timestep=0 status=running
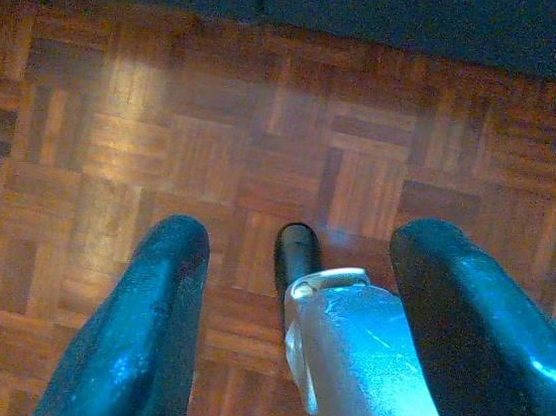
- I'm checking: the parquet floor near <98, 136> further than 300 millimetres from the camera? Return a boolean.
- true
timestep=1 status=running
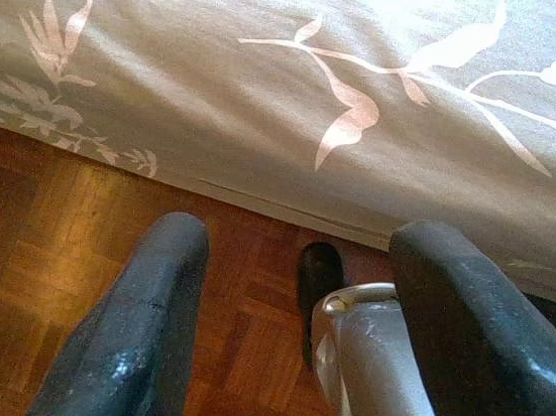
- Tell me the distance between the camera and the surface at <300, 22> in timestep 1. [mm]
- 230 millimetres
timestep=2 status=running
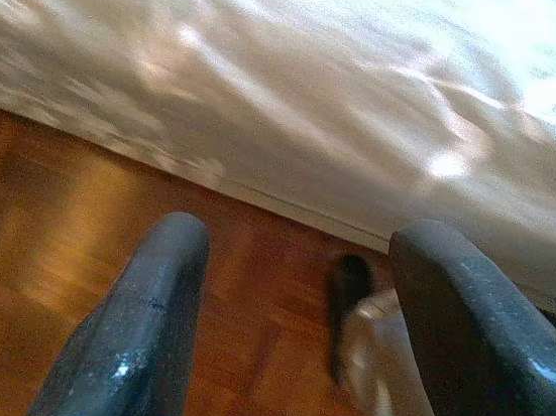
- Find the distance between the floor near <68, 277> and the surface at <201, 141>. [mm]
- 505 millimetres
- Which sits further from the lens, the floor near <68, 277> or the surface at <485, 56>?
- the floor near <68, 277>
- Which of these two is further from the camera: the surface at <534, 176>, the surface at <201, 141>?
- the surface at <201, 141>
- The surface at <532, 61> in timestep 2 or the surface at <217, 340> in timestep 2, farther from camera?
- the surface at <217, 340> in timestep 2
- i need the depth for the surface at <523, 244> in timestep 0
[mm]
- 649 millimetres
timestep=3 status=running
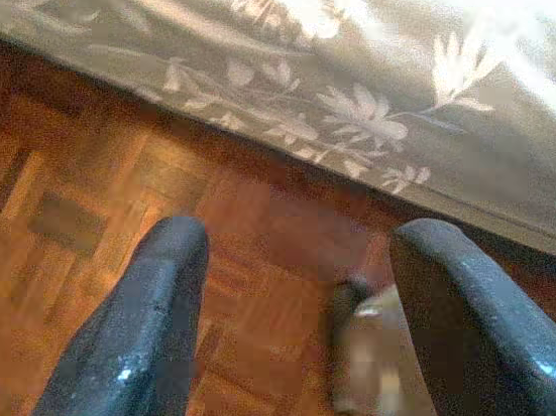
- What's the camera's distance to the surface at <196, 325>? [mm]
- 90 millimetres
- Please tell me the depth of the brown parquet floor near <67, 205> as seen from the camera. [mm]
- 698 millimetres
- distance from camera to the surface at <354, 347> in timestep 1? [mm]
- 241 millimetres
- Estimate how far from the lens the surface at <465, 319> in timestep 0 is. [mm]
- 68 millimetres
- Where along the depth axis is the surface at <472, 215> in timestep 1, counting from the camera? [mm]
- 253 millimetres
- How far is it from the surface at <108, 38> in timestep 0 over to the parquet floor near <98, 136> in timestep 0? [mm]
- 156 millimetres
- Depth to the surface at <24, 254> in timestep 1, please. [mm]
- 674 millimetres
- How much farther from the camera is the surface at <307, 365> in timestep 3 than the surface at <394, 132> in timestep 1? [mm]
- 416 millimetres
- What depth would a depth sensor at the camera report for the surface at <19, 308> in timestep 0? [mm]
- 664 millimetres
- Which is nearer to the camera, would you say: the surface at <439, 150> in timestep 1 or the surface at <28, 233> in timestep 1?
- the surface at <439, 150> in timestep 1
